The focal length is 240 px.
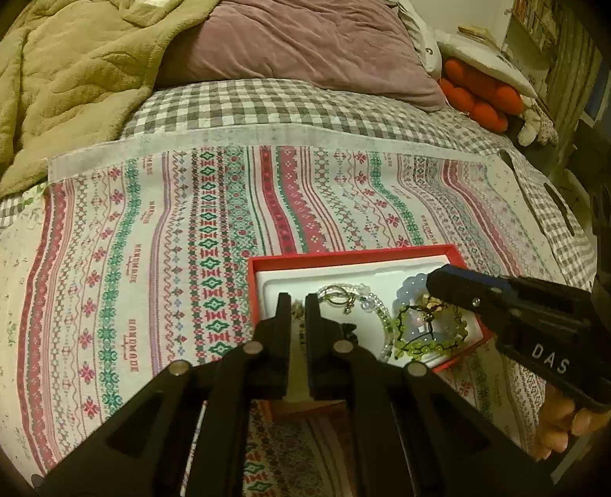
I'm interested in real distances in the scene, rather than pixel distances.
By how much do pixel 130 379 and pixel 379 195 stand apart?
0.321 m

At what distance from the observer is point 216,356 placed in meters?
0.143

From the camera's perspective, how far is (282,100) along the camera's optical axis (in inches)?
12.29

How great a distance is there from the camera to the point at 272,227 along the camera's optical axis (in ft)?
0.715

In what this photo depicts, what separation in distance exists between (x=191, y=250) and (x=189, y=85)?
375mm

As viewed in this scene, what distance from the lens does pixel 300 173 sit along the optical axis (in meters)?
0.279

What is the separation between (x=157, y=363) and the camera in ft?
0.421

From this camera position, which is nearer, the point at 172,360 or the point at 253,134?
the point at 172,360

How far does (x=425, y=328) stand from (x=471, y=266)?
0.159 metres

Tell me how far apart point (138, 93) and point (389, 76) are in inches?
22.84

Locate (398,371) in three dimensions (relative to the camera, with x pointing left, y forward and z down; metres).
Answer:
(-0.032, 0.069, 0.042)

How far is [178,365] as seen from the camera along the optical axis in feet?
0.214

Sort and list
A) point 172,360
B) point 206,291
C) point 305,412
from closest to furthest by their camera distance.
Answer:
point 305,412 < point 172,360 < point 206,291

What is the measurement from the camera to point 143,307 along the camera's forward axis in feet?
0.485

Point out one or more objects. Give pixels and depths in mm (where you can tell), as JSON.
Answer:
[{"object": "clear bead bracelet", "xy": [375, 306]}, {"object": "red box", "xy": [346, 259], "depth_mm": 159}, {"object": "patterned cloth", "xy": [171, 237], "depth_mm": 185}]

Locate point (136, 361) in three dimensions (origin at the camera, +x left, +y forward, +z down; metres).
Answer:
(0.117, 0.124, 0.081)

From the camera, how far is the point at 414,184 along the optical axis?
0.333m

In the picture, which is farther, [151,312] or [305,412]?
[151,312]
